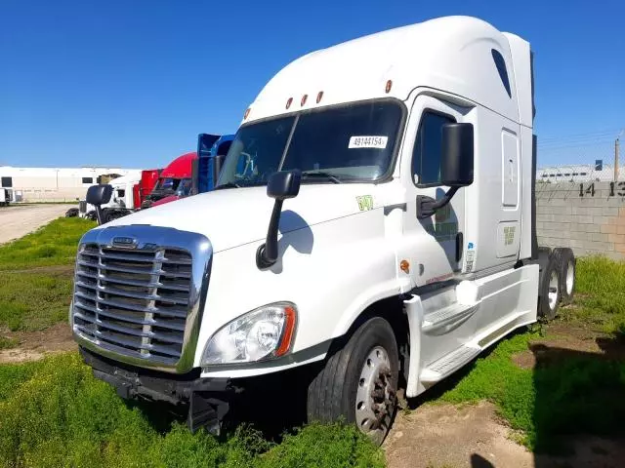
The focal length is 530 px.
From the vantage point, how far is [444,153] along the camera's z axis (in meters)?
3.88

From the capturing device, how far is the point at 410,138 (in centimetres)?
413

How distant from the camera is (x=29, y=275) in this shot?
39.5ft

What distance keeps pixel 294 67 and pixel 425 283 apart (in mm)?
2565

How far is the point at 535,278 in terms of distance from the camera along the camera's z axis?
6.71 metres

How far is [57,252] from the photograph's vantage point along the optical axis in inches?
687

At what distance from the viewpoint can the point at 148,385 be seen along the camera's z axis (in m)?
3.26

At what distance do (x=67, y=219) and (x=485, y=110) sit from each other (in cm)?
3193

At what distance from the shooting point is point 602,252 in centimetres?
1051

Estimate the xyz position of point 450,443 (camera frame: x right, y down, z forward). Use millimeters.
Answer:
(1032, 1565, 3953)

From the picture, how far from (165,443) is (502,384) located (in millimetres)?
3087

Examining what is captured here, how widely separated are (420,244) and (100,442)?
2846 mm

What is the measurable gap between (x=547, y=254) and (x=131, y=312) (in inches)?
240

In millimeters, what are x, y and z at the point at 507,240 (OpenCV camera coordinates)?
(2193, 71, 5957)

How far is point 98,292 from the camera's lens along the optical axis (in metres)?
3.50

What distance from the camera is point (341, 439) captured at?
10.7 ft

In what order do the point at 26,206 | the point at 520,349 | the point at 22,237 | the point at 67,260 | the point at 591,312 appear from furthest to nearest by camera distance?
the point at 26,206, the point at 22,237, the point at 67,260, the point at 591,312, the point at 520,349

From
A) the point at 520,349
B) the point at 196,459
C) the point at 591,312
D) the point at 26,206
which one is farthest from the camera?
the point at 26,206

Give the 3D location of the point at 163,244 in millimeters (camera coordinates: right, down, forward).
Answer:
(-877, 60, 3115)

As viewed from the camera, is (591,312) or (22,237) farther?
(22,237)

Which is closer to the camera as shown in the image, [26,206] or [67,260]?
[67,260]

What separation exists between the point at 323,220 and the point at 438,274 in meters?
1.53
